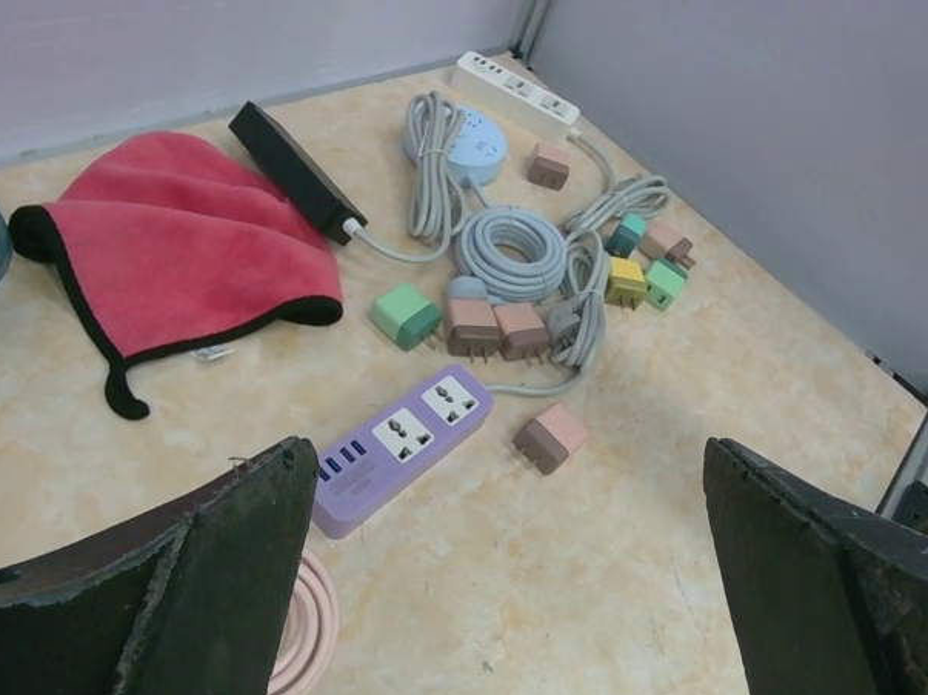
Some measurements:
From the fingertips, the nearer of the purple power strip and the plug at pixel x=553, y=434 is the purple power strip.
